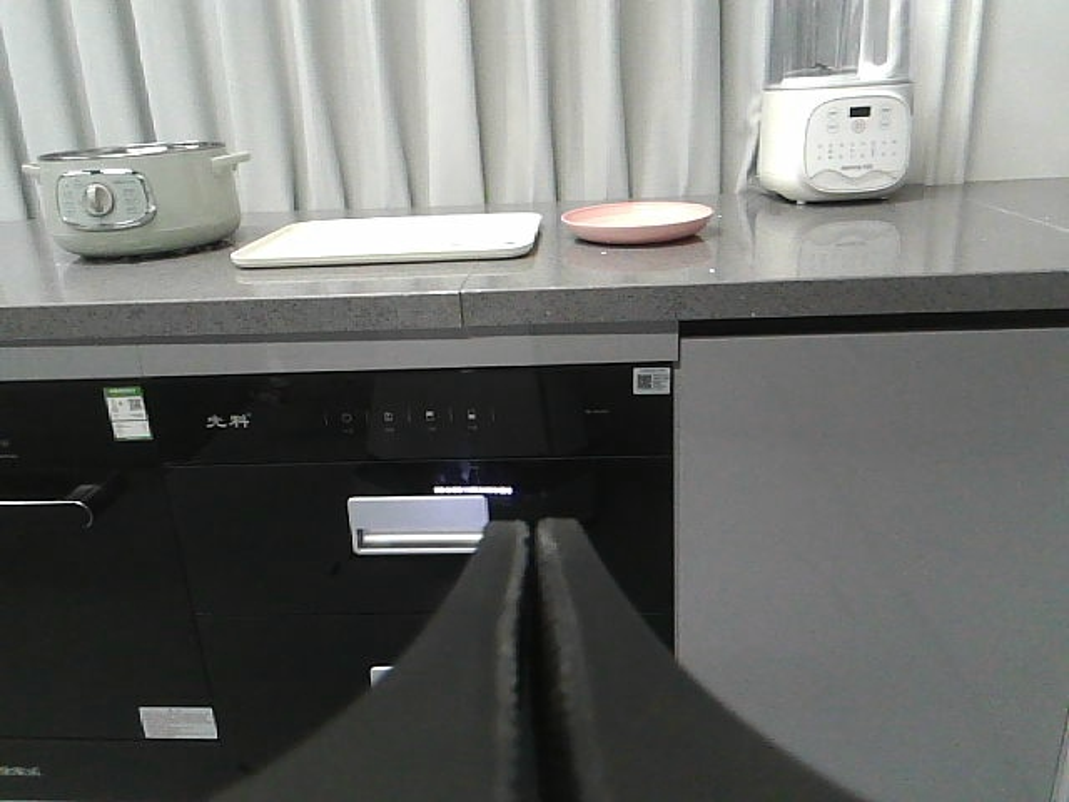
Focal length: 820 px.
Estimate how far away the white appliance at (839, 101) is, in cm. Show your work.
Actual span ≈ 20.8 cm
Edges: (762, 101), (911, 101)
Span in pixels = 911 − 762 = 149 px
Distance = focal length × actual span ÷ span in pixels = 820 × 20.8 ÷ 149 = 114.5 cm
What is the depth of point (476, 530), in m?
0.97
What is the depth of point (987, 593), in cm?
94.7
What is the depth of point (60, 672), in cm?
108.0
